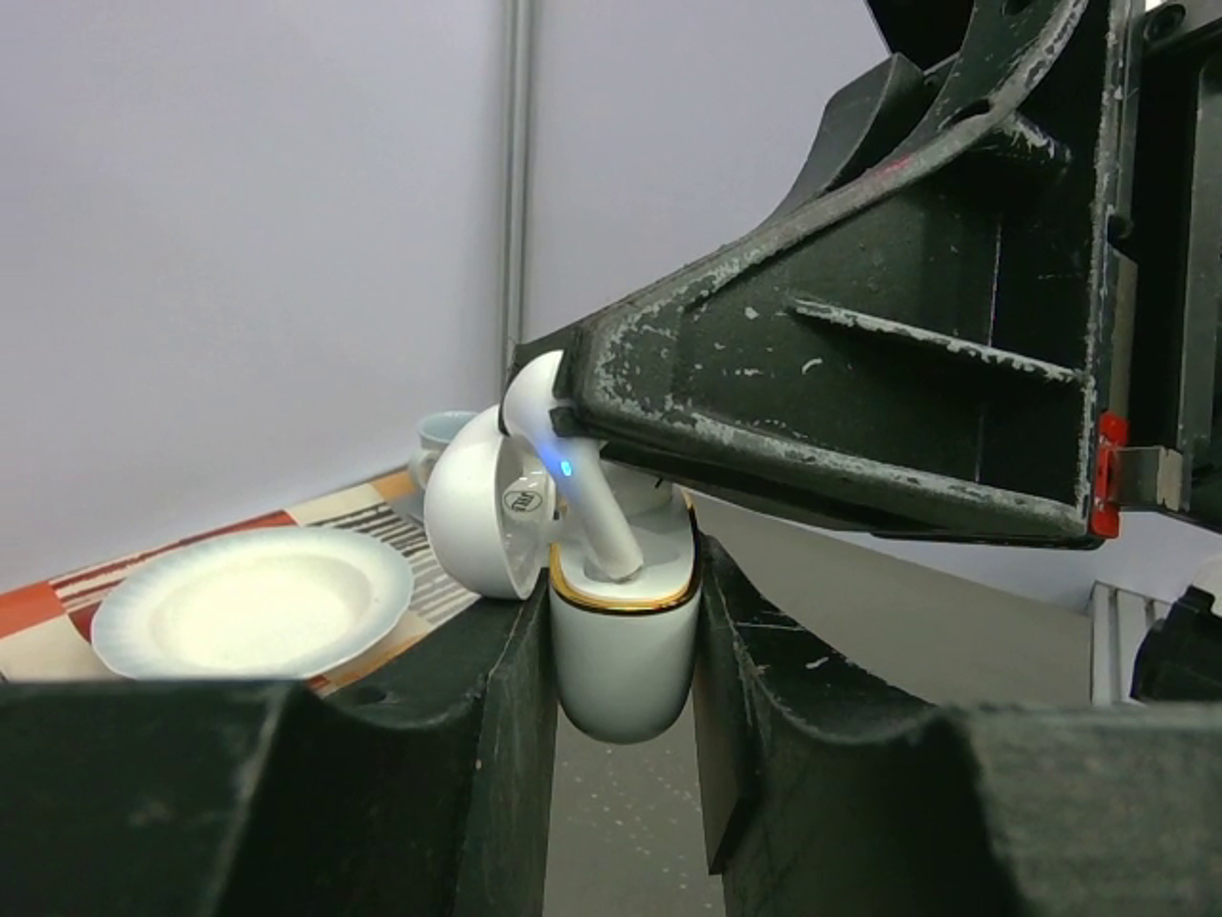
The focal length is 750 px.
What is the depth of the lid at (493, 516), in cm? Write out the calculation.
Real size ≈ 2.3 cm
Edges: (443, 453), (538, 573)
Size in pixels = √((538 − 443)² + (573 − 453)²) = 153 px
Distance from the camera = focal length × real size ÷ size in pixels = 750 × 2.3 ÷ 153 = 11.3 cm
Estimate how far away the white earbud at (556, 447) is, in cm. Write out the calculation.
Real size ≈ 3.3 cm
Edges: (524, 367), (609, 577)
Size in pixels = √((609 − 524)² + (577 − 367)²) = 227 px
Distance from the camera = focal length × real size ÷ size in pixels = 750 × 3.3 ÷ 227 = 10.9 cm
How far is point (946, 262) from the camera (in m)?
0.120
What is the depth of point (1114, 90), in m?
0.119
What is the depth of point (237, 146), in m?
0.641
